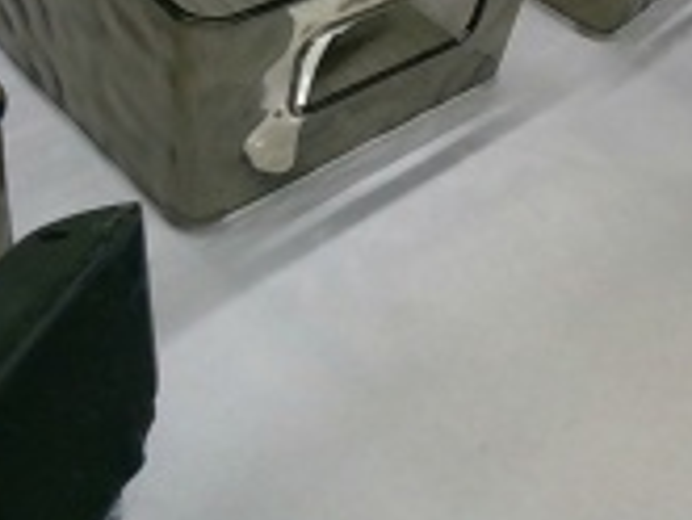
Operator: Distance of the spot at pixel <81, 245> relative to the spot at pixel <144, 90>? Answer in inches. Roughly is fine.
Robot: 7 in
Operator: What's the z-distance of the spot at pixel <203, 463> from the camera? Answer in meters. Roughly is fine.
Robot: 0.23 m
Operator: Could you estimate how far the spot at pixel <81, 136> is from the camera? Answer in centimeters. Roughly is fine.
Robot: 29 cm
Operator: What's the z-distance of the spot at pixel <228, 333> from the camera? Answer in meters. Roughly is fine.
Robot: 0.25 m
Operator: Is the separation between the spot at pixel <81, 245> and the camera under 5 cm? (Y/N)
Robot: N
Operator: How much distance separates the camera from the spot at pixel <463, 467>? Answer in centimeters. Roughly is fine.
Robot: 24 cm
